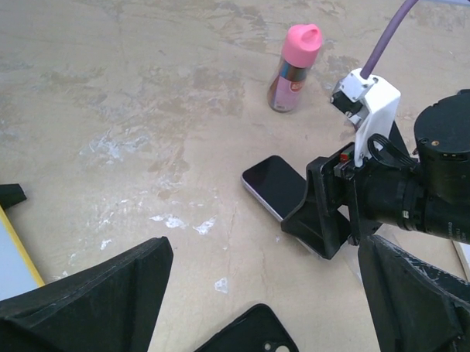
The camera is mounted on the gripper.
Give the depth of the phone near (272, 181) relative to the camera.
It's 42.0 cm away.

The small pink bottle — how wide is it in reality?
Approximately 3.6 cm.

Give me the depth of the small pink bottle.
It's about 37.5 cm away.

